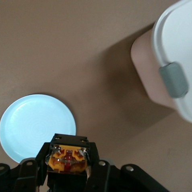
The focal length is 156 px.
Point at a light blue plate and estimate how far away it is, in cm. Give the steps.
Pixel: (29, 126)
Edges: (0, 143), (66, 106)
Apparent span = √((66 - 0)² + (143 - 106)²) = 76 px
Physical span ≈ 18.1 cm
Depth = focal length × physical span / apparent span = 156 × 18.1 / 76 = 37.2 cm
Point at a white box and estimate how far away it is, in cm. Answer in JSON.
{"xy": [183, 52], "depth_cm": 27.6}
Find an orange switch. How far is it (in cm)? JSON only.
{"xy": [68, 158], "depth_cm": 12.5}
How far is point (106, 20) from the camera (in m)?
0.399
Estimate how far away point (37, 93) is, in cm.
38.9
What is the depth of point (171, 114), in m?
0.461
